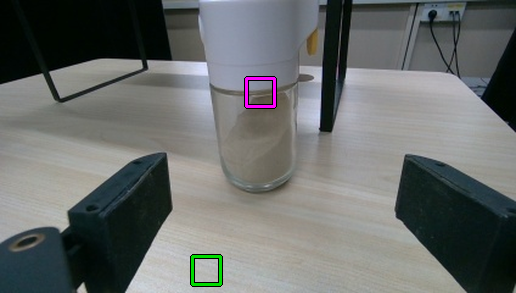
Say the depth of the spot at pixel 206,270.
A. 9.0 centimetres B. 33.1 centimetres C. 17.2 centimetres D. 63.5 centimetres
C.
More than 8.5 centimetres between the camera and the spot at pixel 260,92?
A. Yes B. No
A.
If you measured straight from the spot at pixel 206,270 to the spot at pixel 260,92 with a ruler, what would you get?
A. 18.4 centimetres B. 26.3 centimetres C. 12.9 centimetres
C.
